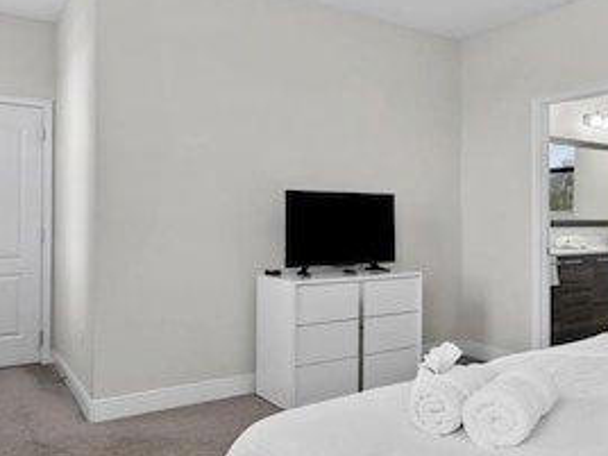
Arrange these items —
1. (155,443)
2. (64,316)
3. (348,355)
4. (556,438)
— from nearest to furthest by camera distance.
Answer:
(556,438)
(155,443)
(348,355)
(64,316)

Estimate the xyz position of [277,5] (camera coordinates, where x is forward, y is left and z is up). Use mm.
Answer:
(4194, 139, 1433)

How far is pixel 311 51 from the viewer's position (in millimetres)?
4317

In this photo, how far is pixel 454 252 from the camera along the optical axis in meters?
4.94

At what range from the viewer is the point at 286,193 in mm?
3996

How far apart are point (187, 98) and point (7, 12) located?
6.24 feet

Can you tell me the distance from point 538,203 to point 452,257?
91 cm

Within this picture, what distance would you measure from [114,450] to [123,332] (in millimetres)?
715

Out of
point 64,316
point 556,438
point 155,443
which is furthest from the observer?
point 64,316

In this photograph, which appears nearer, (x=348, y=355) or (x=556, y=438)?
(x=556, y=438)

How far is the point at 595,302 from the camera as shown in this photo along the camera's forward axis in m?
4.98

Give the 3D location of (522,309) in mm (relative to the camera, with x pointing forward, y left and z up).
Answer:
(4360, -1564, -581)

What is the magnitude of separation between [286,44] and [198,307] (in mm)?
1758

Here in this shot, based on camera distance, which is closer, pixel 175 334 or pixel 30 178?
pixel 175 334

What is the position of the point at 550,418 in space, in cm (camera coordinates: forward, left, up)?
(164, -66, -51)

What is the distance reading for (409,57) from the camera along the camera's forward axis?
15.5ft

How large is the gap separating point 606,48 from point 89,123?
3076 millimetres

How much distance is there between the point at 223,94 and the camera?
4.04 metres

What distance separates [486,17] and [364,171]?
139 centimetres

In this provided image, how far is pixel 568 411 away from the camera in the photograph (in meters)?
1.67

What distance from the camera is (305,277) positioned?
155 inches

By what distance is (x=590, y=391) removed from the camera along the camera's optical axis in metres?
1.85

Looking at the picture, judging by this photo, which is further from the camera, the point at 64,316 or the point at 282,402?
the point at 64,316
